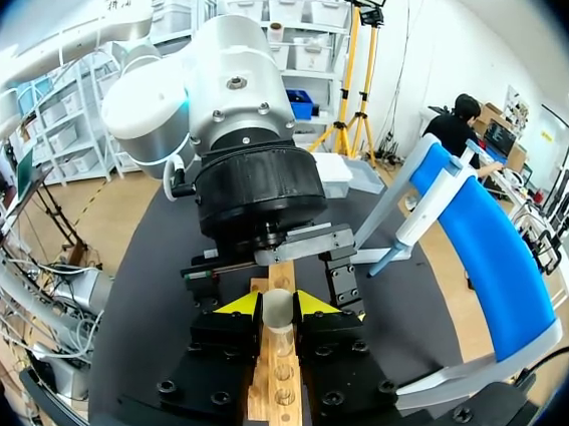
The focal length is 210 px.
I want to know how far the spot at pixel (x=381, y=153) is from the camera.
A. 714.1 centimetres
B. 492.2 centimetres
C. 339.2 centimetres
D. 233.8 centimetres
D
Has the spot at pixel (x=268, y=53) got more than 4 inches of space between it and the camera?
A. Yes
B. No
A
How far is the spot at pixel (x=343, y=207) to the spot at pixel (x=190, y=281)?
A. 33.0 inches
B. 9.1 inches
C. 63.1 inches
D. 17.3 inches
D
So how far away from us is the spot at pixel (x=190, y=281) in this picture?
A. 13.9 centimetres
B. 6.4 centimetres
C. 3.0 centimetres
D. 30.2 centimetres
A
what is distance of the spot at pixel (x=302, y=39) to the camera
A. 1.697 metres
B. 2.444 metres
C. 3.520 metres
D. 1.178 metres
D
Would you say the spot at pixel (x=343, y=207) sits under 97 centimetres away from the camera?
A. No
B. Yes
B
